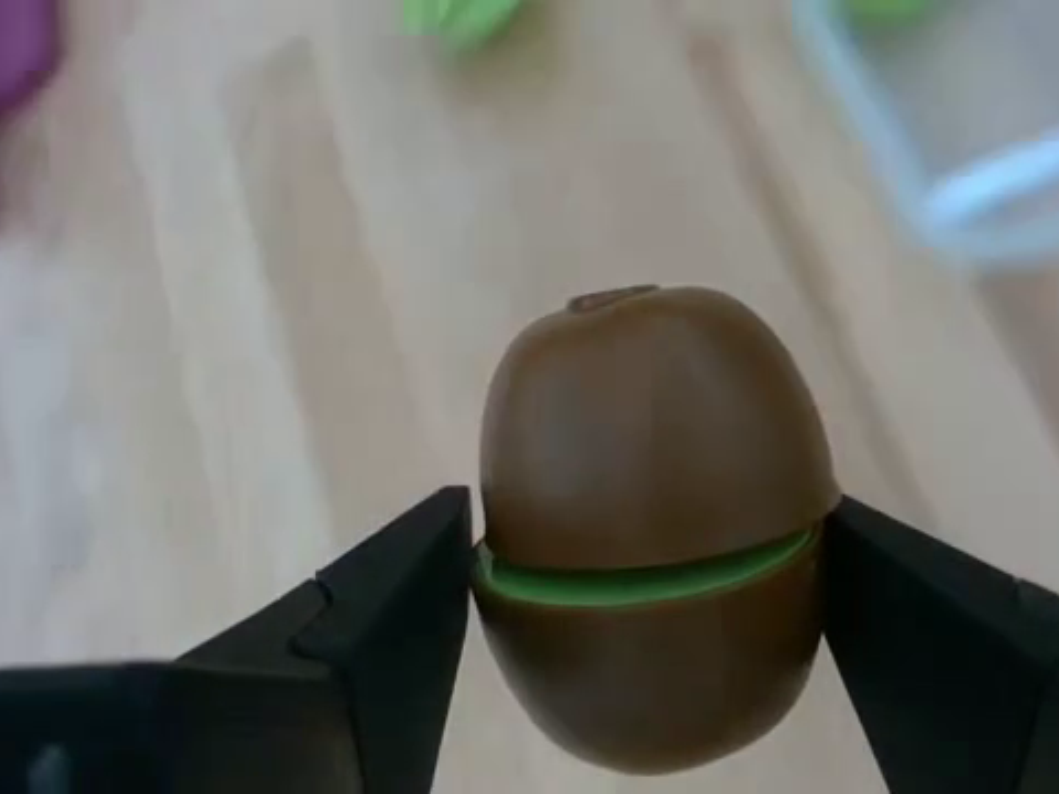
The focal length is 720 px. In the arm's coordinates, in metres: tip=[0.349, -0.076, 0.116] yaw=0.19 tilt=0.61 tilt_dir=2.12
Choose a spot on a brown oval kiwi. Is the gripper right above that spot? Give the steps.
Brown oval kiwi: pixel (651, 519)
Going straight down, the gripper lands at: (652, 528)
Gap right in the image ≈ 0.003 m
Gap up in the image ≈ 0.000 m
Image right, in the arm's axes = (cos(yaw), sin(yaw)) = (cos(0.19), sin(0.19)) = (0.982, 0.189)
Image up, in the arm's axes = (-sin(yaw), cos(yaw)) = (-0.189, 0.982)
Move = gap right × image right + gap up × image up = 0.003 × (0.982, 0.189) + 0.000 × (-0.189, 0.982) = (0.003, 0.001) m
Goal = tip + move = (0.349, -0.076) + (0.003, 0.001) = (0.352, -0.075) m
Length of the move = √(0.003² + 0.001²) = 0.003 m
Lined up (within 0.02 m)? 0.003 < 0.02, so yes
